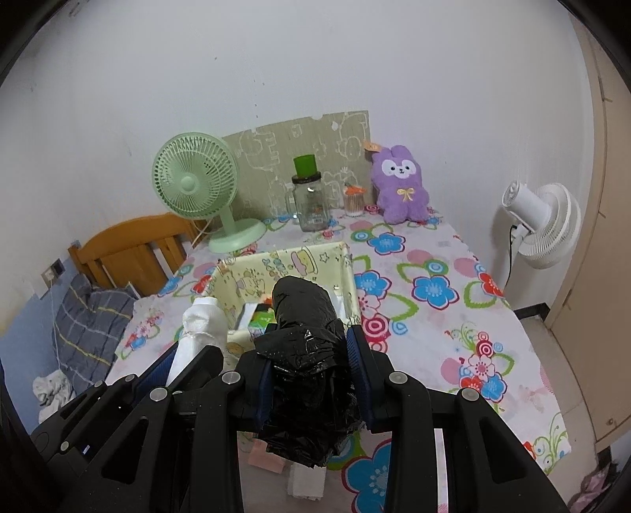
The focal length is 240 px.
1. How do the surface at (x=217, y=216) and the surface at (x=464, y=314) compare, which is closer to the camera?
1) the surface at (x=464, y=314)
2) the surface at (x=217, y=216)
1
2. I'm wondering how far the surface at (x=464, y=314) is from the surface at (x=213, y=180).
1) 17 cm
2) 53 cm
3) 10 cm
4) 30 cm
2
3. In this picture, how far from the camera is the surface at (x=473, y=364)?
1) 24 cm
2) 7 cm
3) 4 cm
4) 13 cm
1
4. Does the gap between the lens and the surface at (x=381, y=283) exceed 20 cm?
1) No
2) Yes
2
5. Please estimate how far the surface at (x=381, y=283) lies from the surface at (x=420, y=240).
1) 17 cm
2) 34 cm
1
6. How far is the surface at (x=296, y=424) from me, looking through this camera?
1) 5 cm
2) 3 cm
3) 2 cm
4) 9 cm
4
